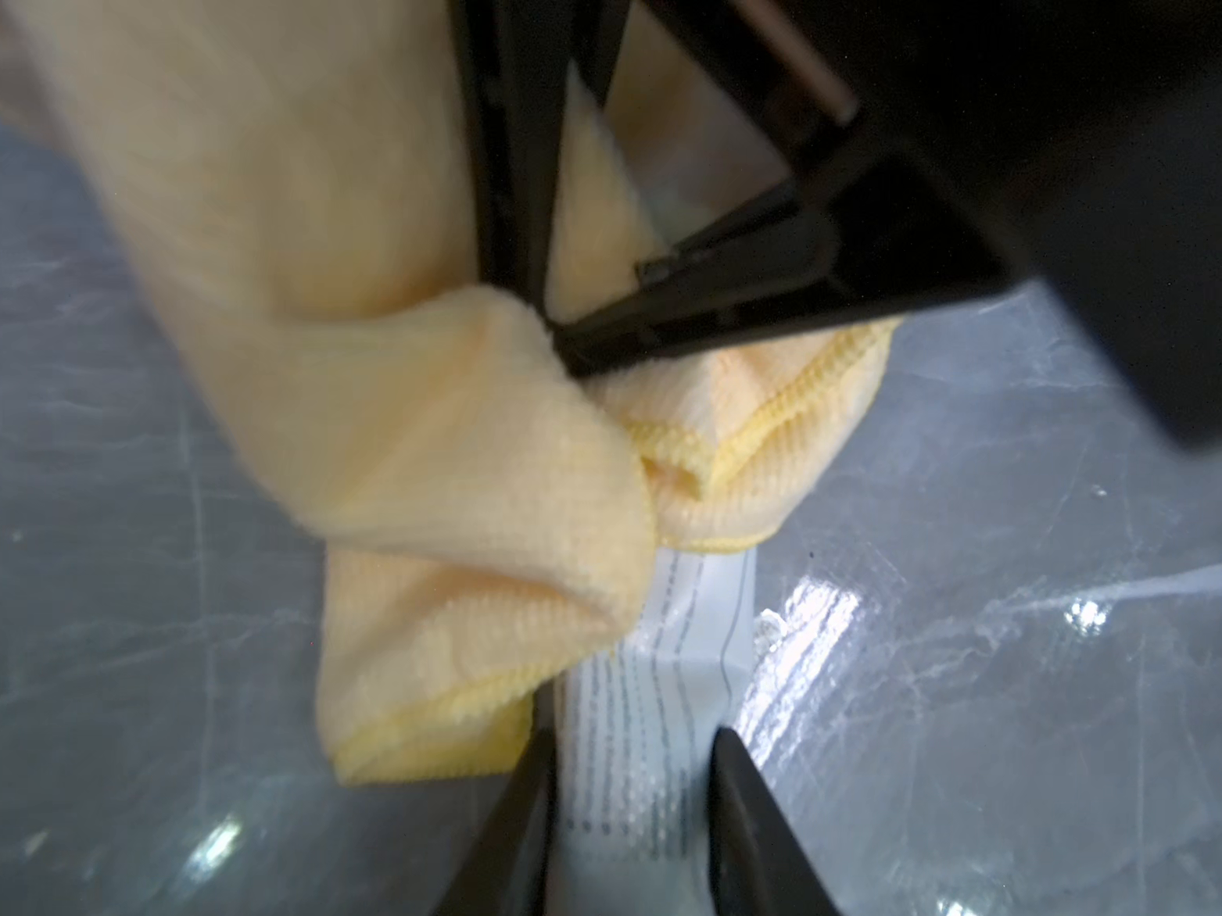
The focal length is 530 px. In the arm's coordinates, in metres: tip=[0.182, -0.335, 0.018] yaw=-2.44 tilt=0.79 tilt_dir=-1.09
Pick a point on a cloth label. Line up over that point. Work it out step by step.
Cloth label: at (665, 618)
Going straight down, the gripper lands at: (637, 757)
Error right in the picture ≈ 0.002 m
Error up in the picture ≈ 0.022 m
Picture right, in the arm's axes = (cos(yaw), sin(yaw)) = (cos(-2.44), sin(-2.44)) = (-0.764, -0.645)
Picture up, in the arm's axes = (-sin(yaw), cos(yaw)) = (0.645, -0.764)
Move = error right · picture right + error up · picture up = 0.002 · (-0.764, -0.645) + 0.022 · (0.645, -0.764) = (0.013, -0.018) m
Goal = tip + move = (0.182, -0.335) + (0.013, -0.018) = (0.195, -0.353) m
Distance to move = √(0.013² + (-0.018)²) = 0.022 m
Already lined up (within 0.02 m)? 0.022 ≥ 0.02, so no
